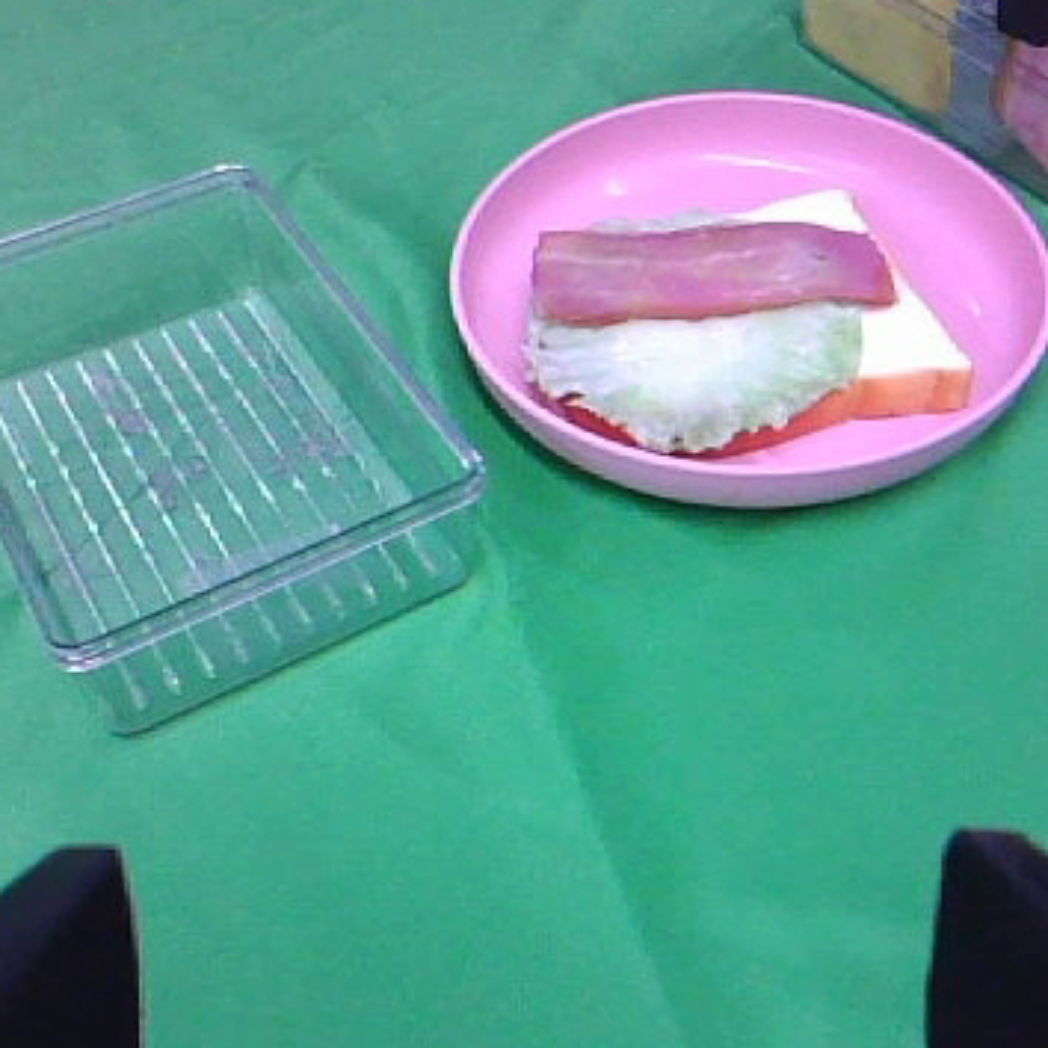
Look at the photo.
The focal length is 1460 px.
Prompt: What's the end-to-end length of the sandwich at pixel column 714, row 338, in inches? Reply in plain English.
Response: The overall length of the sandwich at pixel column 714, row 338 works out to 6 inches.

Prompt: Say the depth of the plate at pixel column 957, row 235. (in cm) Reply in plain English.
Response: The plate at pixel column 957, row 235 sits 54 centimeters from the camera.

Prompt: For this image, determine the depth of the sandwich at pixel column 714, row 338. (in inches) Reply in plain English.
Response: In camera coordinates, the sandwich at pixel column 714, row 338 has a depth of 20 inches.

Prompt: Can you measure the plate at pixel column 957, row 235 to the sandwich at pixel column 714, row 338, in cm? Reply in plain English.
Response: Taking depth into account, the plate at pixel column 957, row 235 and the sandwich at pixel column 714, row 338 are 12 centimeters apart.

